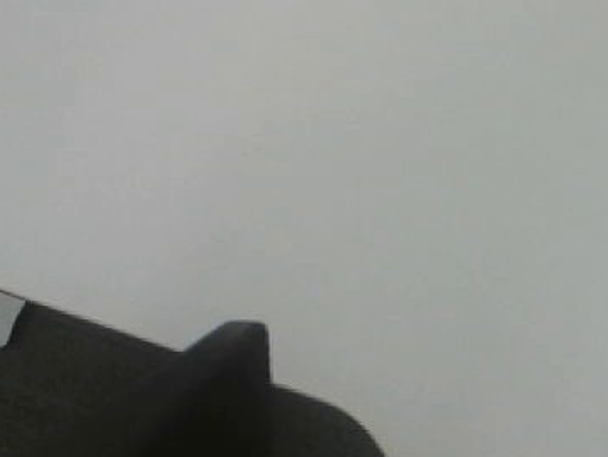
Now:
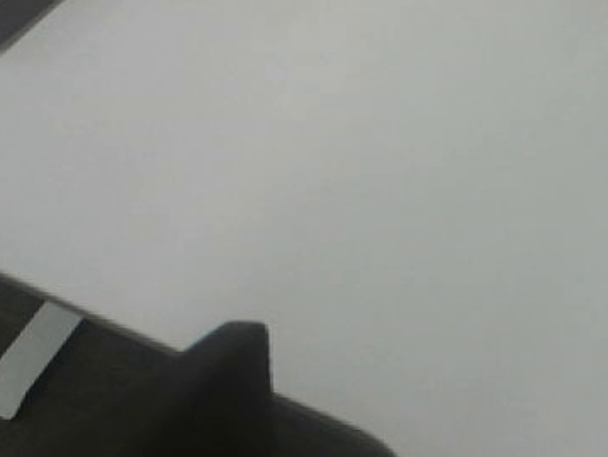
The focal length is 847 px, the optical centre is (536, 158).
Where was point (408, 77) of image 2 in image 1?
[333, 14]
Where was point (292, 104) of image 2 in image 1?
[210, 55]
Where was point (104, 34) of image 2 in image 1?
out of view
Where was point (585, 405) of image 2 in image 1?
[544, 356]
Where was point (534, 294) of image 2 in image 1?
[485, 245]
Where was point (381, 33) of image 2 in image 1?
out of view
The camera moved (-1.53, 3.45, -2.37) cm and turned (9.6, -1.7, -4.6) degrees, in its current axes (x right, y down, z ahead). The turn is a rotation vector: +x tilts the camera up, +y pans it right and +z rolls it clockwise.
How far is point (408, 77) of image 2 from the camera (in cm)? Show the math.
Match in image 1: (333, 14)
Lens distortion: small
Corrected for the turn = (333, 14) rotated by (-9.6, 1.7, 4.6) degrees = (369, 143)
Disparity in y = 143 - 77 = 66 px
Pixels from centre = 143 - 158 = -15 px
Depth = (focal length * move down - pixels from centre * move ahead) / disparity = (847 * 3.45 - (-15) * (-2.37)) / 66 = (2922.15 - 35.55) / 66 = 2886.6 / 66 = 43.7 cm
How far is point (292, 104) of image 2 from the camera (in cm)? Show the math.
Match in image 1: (210, 55)
Lens distortion: small
Corrected for the turn = (210, 55) rotated by (-9.6, 1.7, 4.6) degrees = (245, 173)
Disparity in y = 173 - 104 = 69 px
Pixels from centre = 173 - 158 = 15 px
Depth = (focal length * move down - pixels from centre * move ahead) / disparity = (847 * 3.45 - 15 * (-2.37)) / 69 = (2922.15 - (-35.55)) / 69 = 2957.7 / 69 = 42.9 cm
